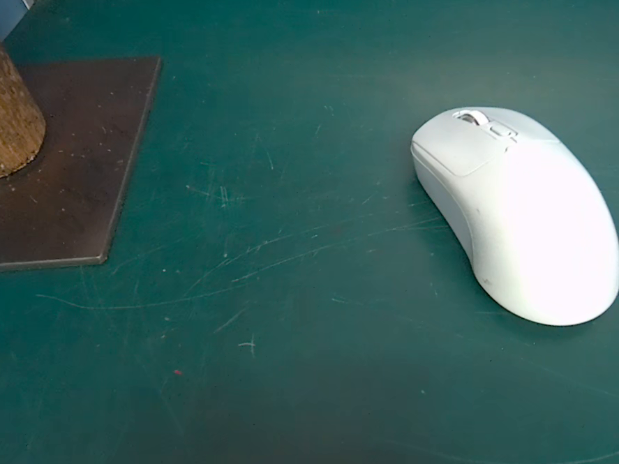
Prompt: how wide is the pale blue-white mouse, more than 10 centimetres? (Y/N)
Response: N.

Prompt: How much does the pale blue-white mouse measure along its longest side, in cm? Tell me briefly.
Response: Around 9.9 centimetres long.

